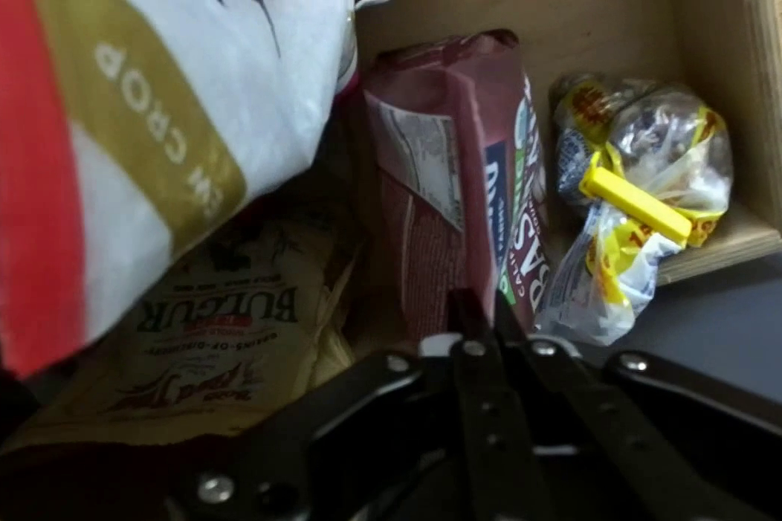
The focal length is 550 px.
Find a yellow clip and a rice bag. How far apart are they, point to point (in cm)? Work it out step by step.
Yellow clip: pixel (638, 207), depth ~ 24.7 cm
Rice bag: pixel (459, 178), depth ~ 16.1 cm
Difference across the image ~ 9.5 cm
Depth difference = 24.7 - 16.1 = 8.6 cm
Total distance = sqrt(difference across the image**2 + depth difference**2) = sqrt(9.5**2 + 8.6**2) = 12.8 cm
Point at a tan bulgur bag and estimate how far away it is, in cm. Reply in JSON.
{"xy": [221, 327], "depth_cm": 27.5}
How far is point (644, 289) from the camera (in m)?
0.25
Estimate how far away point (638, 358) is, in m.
0.12
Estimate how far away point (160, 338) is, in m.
0.28
